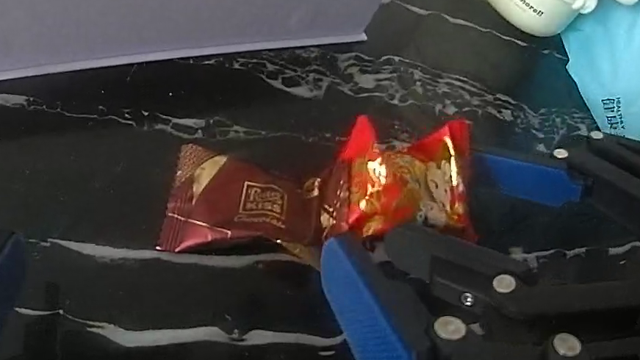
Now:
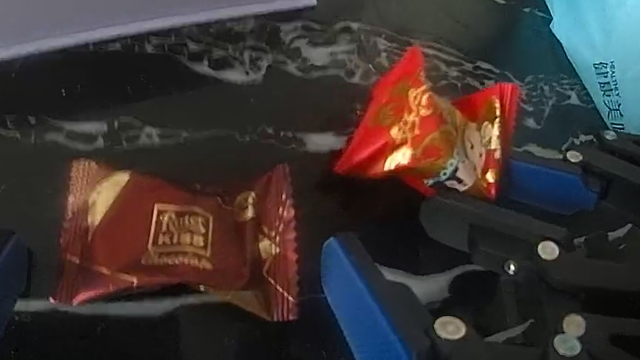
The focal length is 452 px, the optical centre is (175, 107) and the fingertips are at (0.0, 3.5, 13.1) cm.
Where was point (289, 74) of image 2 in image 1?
[343, 93]
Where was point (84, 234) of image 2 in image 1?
[189, 199]
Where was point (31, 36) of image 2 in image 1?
[143, 49]
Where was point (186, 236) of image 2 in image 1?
[267, 204]
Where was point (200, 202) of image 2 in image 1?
[278, 183]
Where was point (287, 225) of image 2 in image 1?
[343, 203]
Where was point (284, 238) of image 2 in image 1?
[340, 212]
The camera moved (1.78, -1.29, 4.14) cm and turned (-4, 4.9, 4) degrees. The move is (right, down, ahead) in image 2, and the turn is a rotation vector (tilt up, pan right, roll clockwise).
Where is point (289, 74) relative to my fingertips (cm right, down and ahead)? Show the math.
Same point in image 1: (343, 93)
Lens distortion: small
With the camera's turn undone = (343, 93) rotated by (4, -4.9, -4) degrees = (299, 52)
Shift in y = 52 - 74 = -22 px
Pixels from centre = 52 - 107 = -55 px
Depth = (focal length × move down - pixels from centre × move ahead) / shift = (452 × (-1.29) - (-55) × 4.14) / (-22) = (-583.08 - (-227.7)) / (-22) = -355.38 / (-22) = 16.2 cm
Right of the camera = (x - centre x) × depth / focal length = (289 - 175) × 16.2 / 452 = 4.1 cm
Down from the camera = (y - centre y) × depth / focal length = (74 - 107) × 16.2 / 452 = -1.2 cm
From the fingertips = (right, down, depth) - fingertips = (4.1, -1.2, 16.2) - (0.0, 3.5, 13.1) = (4.1, -4.7, 3.1) cm
Is that point where the fingertips would close? no
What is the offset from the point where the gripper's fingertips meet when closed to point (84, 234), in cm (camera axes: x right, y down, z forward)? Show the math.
Same point in image 1: (189, 199)
Lens distortion: small
With the camera's turn undone = (189, 199) rotated by (4, -4.9, -4) degrees = (156, 167)
Shift in x = 156 - 84 = 72 px
Pixels from centre = 156 - 175 = -19 px
Depth = (focal length × move right - pixels from centre × move ahead) / shift = (452 × 1.78 - (-19) × 4.14) / 72 = (804.56 - (-78.66)) / 72 = 883.22 / 72 = 12.3 cm
Right of the camera ≈ -2.6 cm
Down from the camera ≈ 3.6 cm
From the fingertips = (right, down, depth) - fingertips = (-2.6, 3.6, 12.3) - (0.0, 3.5, 13.1) = (-2.6, 0.1, -0.8) cm
Is that point where the fingertips would close? maybe
